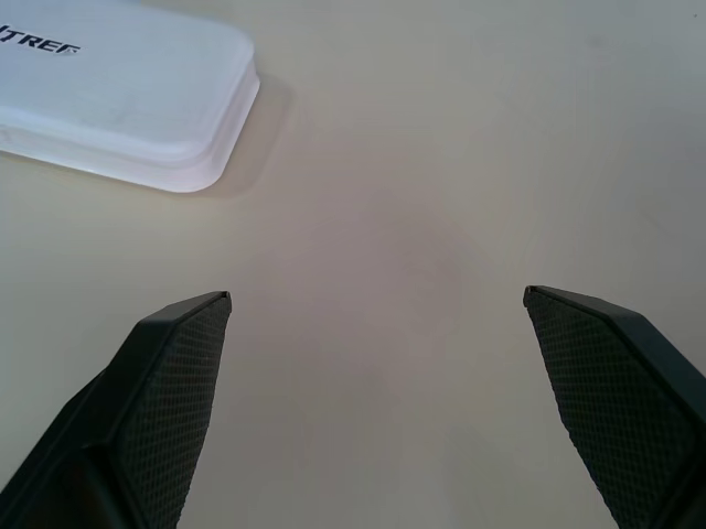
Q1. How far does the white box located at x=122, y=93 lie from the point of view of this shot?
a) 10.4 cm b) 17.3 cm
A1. b

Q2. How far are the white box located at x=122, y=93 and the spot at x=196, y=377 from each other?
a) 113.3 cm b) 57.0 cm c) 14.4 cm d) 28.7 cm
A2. c

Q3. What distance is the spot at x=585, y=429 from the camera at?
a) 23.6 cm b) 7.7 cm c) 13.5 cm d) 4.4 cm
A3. b

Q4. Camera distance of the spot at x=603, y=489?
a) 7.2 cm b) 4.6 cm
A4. a

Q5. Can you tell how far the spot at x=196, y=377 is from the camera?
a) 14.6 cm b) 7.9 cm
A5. b

